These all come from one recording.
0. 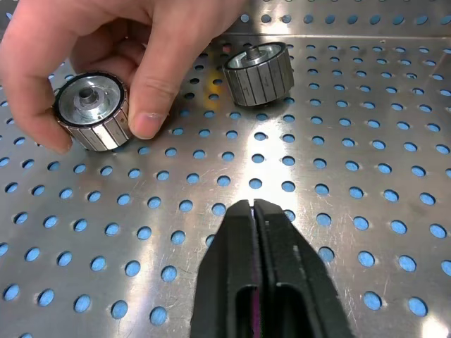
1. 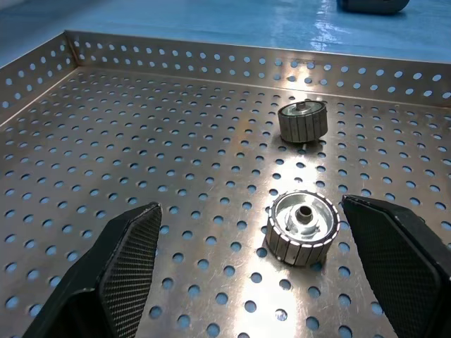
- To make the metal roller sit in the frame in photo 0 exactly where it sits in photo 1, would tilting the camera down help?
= no
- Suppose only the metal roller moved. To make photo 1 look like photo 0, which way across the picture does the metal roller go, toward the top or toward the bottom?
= toward the top
